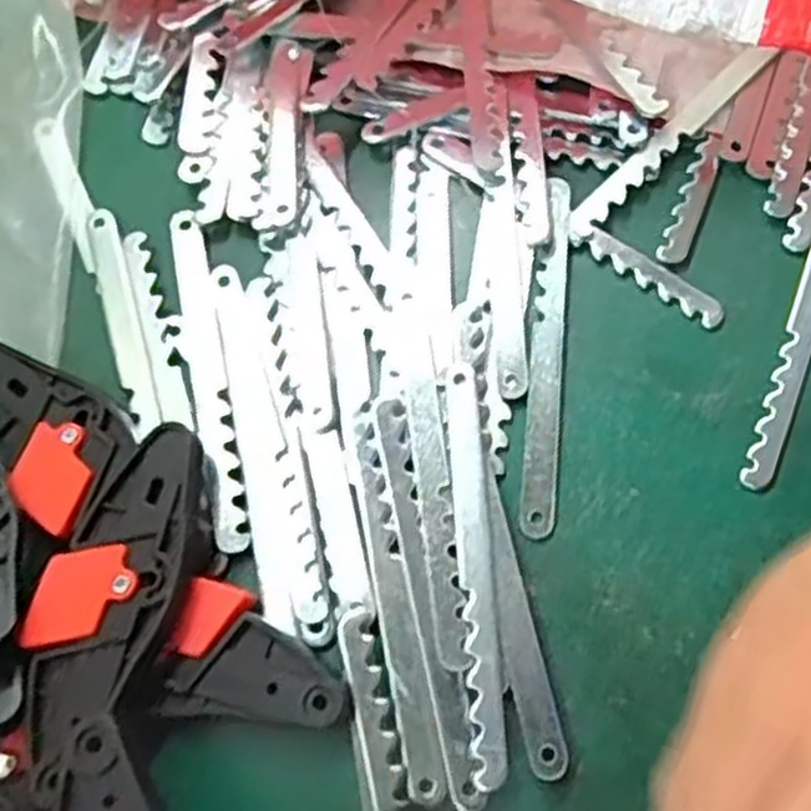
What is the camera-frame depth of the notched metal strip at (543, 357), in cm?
38.0
